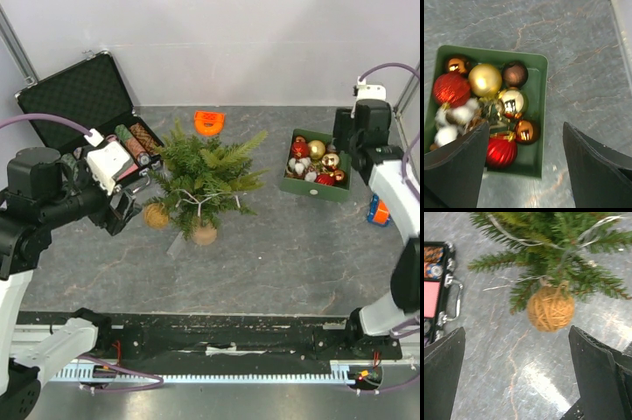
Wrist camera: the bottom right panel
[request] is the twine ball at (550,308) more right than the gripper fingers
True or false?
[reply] True.
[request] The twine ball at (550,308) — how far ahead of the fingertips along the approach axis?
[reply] 0.057 metres in the pointing direction.
